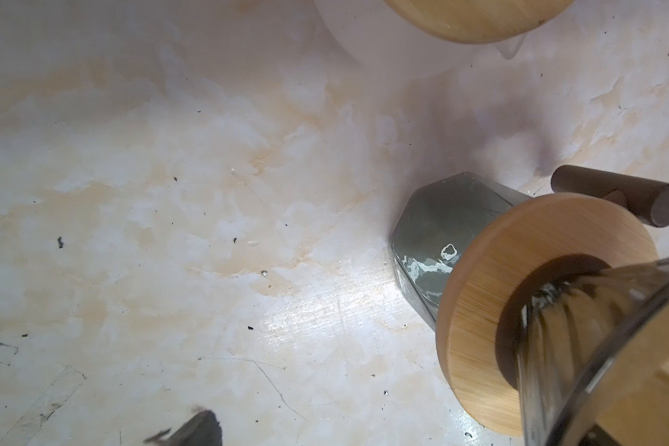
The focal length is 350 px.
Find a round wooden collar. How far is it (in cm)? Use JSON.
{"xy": [558, 236], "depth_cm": 13.2}
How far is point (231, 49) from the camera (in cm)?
18.0
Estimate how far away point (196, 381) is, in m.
0.223
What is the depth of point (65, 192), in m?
0.179
